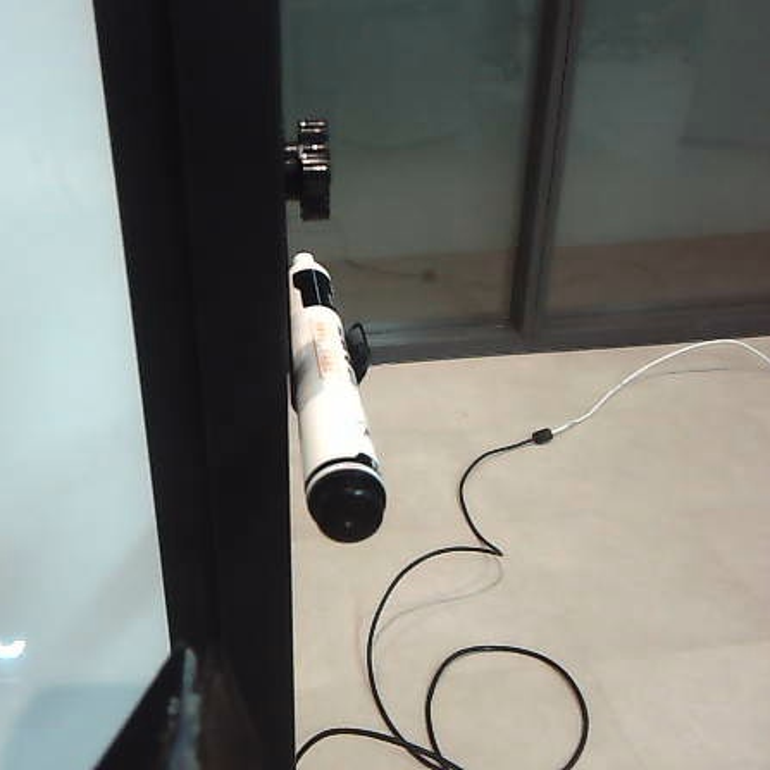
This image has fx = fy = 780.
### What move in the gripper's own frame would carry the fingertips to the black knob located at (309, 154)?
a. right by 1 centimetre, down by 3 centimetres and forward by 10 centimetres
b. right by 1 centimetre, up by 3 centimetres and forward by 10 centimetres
b. right by 1 centimetre, up by 3 centimetres and forward by 10 centimetres

